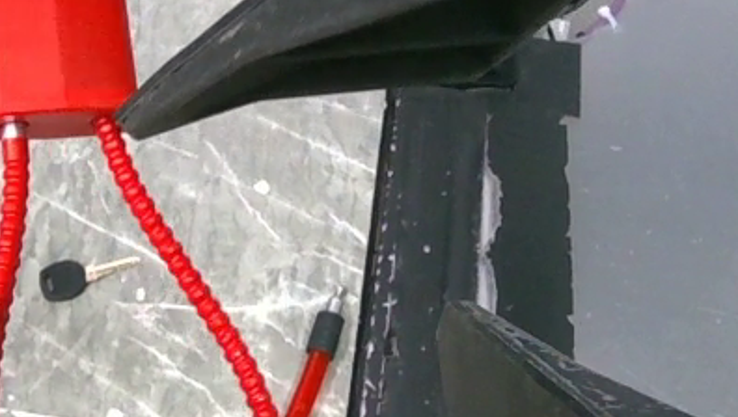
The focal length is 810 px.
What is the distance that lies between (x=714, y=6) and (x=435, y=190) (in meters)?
0.264

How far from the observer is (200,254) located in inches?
19.59

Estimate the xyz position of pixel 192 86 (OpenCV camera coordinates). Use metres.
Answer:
(-0.033, -0.023, 0.149)

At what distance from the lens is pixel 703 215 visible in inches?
21.03

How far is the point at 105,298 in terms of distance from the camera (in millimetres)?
478

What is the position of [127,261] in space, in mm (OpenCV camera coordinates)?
(-152, 33, 490)

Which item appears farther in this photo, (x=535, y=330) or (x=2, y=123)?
(x=535, y=330)

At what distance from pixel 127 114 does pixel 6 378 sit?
353 millimetres

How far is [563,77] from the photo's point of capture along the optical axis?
22.97 inches

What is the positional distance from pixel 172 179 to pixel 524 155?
0.232 m

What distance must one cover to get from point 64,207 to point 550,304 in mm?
311

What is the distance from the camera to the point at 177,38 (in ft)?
1.933

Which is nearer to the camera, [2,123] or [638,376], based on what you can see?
[2,123]

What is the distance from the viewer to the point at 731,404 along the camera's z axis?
0.472 metres

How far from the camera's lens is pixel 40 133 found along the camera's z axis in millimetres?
164

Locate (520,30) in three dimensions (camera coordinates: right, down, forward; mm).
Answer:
(27, -33, 155)

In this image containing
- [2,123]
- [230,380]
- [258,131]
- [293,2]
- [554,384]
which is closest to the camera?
[554,384]

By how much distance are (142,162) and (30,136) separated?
1.238 ft

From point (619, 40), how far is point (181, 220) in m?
0.334

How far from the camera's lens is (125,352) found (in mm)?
461

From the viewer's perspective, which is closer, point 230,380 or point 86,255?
point 230,380

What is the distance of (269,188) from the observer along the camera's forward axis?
20.74 inches

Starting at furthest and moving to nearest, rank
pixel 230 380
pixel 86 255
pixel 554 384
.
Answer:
pixel 86 255 → pixel 230 380 → pixel 554 384
